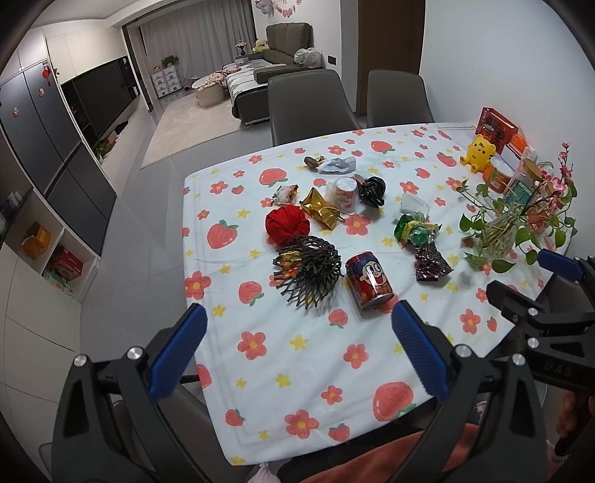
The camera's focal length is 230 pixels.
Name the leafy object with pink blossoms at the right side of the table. A plant in a vase
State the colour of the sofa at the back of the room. The sofa is dark grey.
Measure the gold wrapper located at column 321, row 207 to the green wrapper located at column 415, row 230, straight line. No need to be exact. around 209mm
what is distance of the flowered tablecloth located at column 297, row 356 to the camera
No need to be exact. around 358mm
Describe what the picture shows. Robot grippers with blue pads reach toward a dining table covered with a strawberry and flower print cloth, where crumpled wrappers, a can and other small items lie, with a living room behind.
